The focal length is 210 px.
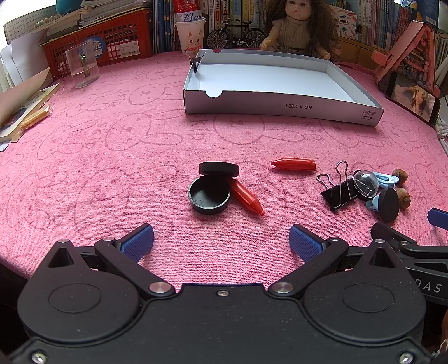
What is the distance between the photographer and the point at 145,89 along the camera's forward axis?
1.080 ft

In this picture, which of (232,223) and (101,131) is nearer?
(232,223)

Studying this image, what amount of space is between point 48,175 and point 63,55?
0.536 m

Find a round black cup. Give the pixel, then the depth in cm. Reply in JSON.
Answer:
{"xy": [209, 197], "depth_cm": 16.9}

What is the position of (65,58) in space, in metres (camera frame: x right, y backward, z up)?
(-0.496, -0.436, 0.373)

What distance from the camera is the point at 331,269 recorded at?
0.234 ft

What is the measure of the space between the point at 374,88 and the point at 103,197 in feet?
2.018

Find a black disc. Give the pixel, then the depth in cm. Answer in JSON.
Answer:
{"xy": [219, 170], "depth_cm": 16.7}

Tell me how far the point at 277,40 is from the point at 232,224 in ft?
1.663

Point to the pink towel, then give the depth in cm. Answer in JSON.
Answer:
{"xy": [112, 157], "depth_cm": 21.2}

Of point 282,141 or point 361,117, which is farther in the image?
point 361,117

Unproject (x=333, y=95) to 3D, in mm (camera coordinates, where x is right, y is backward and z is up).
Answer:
(204, -326, 149)

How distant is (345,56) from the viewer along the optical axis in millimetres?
494

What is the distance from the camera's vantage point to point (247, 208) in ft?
0.561

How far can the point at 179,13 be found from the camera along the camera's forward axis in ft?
1.248

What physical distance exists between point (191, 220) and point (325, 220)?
11.4 centimetres

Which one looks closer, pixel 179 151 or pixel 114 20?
pixel 179 151

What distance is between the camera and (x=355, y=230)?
15.4 centimetres

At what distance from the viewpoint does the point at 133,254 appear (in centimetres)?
10.7

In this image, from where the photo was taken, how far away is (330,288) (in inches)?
2.14
